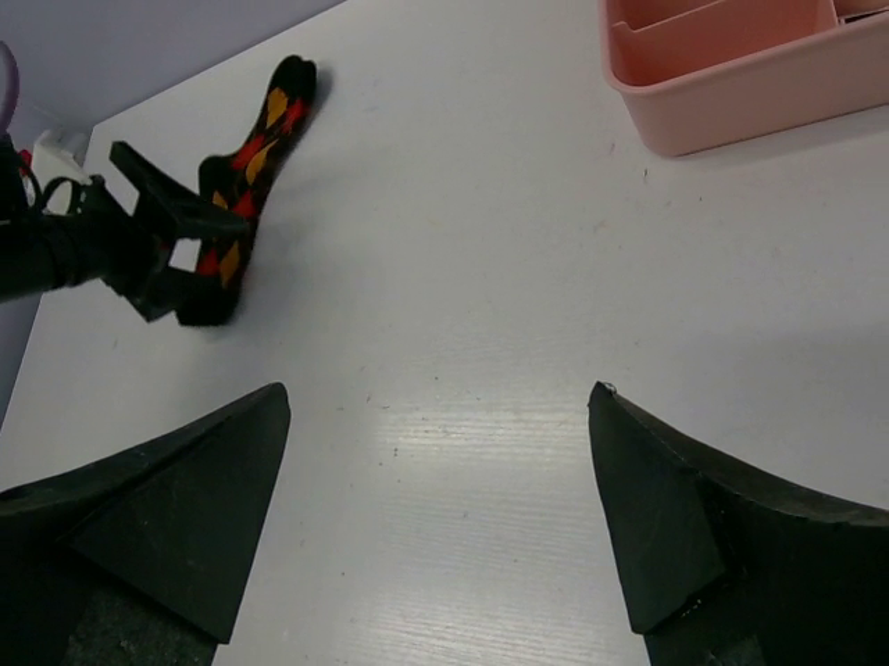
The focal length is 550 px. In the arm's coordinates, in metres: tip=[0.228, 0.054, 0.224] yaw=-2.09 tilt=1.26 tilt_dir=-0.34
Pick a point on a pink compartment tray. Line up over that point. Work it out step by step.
Pink compartment tray: at (709, 72)
Spot straight below the gripper: (629, 466)
Offset right in the image ≈ 0.082 m
Offset up in the image ≈ 0.201 m
Image right, in the arm's axes = (cos(yaw), sin(yaw)) = (cos(-2.09), sin(-2.09)) = (-0.496, -0.868)
Image up, in the arm's axes = (-sin(yaw), cos(yaw)) = (0.868, -0.496)
Move = offset right × image right + offset up × image up = 0.082 × (-0.496, -0.868) + 0.201 × (0.868, -0.496) = (0.134, -0.171) m
Target = tip + move = (0.228, 0.054) + (0.134, -0.171) = (0.362, -0.117) m
Distance to move = √(0.134² + (-0.171)²) = 0.217 m
Lined up to begin with (within 0.02 m)? 0.217 ≥ 0.02, so no
